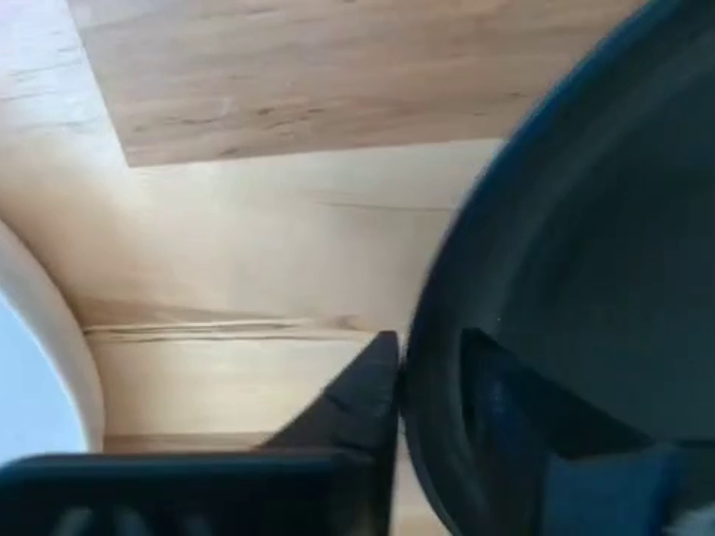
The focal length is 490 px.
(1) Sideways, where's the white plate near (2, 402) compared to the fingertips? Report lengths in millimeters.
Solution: 133 millimeters left
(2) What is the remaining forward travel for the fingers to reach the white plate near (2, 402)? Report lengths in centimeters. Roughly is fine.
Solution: ~3 centimeters
